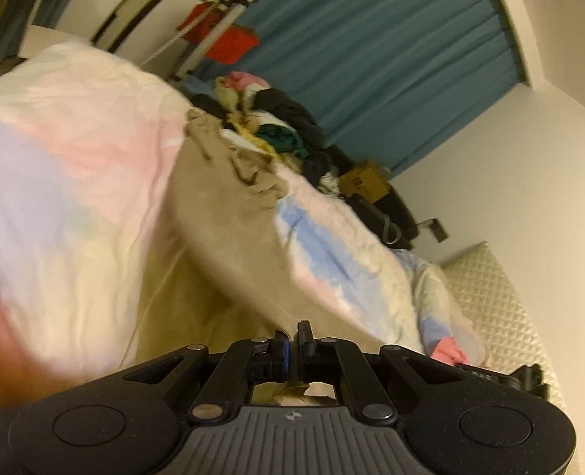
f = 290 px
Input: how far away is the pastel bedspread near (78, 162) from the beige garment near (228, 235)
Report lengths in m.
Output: It comes to 0.25 m.
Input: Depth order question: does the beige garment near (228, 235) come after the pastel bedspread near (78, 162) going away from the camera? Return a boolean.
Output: True
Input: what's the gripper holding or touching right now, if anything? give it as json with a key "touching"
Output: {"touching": "tan fabric"}
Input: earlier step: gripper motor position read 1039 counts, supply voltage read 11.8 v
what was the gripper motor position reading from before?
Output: 1039 counts
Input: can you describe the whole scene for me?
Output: a black gripper is reaching over a bed with a pastel, tie-dye style cover, and a tan piece of clothing is stretched out on it. a messy pile of colourful and dark fabric sits at the far side of the bed. there's a blue-grey surface behind the pile and a pale wall to the right.
